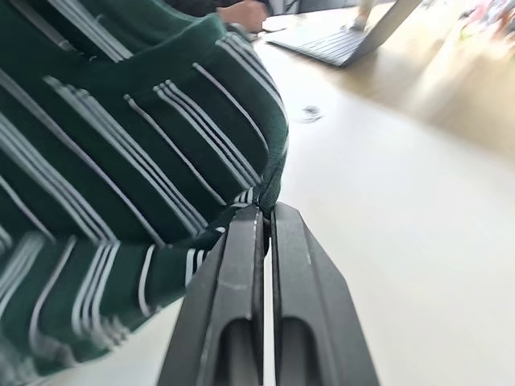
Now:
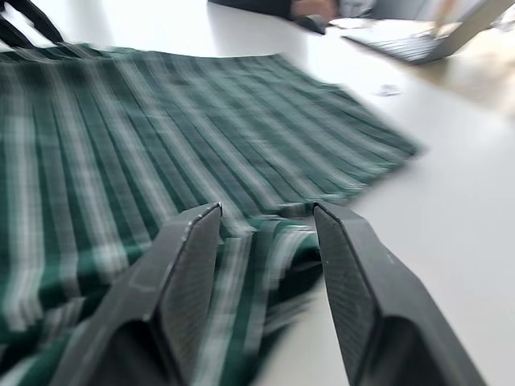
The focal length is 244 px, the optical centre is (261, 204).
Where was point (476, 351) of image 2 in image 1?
out of view
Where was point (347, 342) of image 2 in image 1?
on the gripper
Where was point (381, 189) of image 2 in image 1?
hidden
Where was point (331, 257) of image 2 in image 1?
on the gripper
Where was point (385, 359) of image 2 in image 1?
on the gripper
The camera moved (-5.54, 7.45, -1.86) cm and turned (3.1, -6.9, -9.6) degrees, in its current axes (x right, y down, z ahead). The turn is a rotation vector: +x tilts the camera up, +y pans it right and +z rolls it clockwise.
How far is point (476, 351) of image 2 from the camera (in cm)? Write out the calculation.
Same point in image 1: out of view, so can't triangulate
Estimated depth ≈ 13.5 cm
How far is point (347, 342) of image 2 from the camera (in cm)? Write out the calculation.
Same point in image 1: it moves with the camera, so can't triangulate
Estimated depth ≈ 6.6 cm
